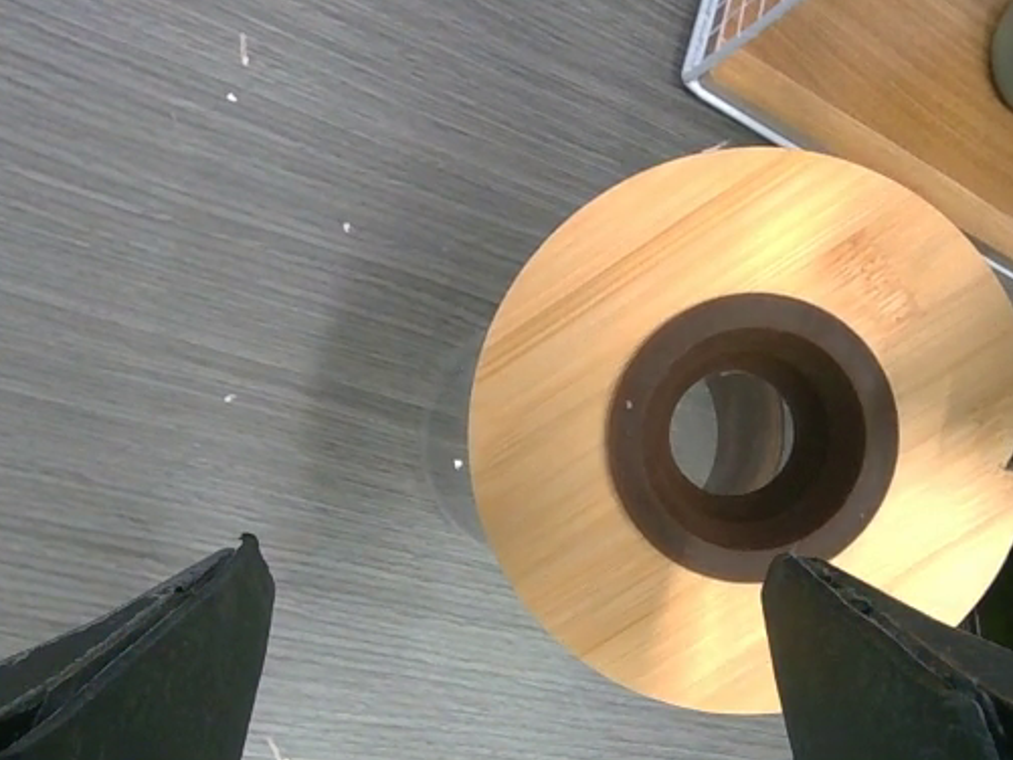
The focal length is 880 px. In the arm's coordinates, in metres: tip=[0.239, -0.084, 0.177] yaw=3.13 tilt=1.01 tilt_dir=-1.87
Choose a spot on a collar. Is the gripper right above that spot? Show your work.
Collar: pixel (593, 508)
Where the gripper would land: (331, 557)
Error right in the image ≈ 0.026 m
Error up in the image ≈ 0.012 m
Image right, in the arm's axes = (cos(yaw), sin(yaw)) = (cos(3.13), sin(3.13)) = (-1.000, 0.012)
Image up, in the arm's axes = (-sin(yaw), cos(yaw)) = (-0.012, -1.000)
Move = error right × image right + error up × image up = 0.026 × (-1.000, 0.012) + 0.012 × (-0.012, -1.000) = (-0.026, -0.012) m
Target = tip + move = (0.239, -0.084) + (-0.026, -0.012) = (0.213, -0.096) m
Distance to move = √((-0.026)² + (-0.012)²) = 0.029 m
Lined up (within 0.02 m)? 0.029 ≥ 0.02, so no
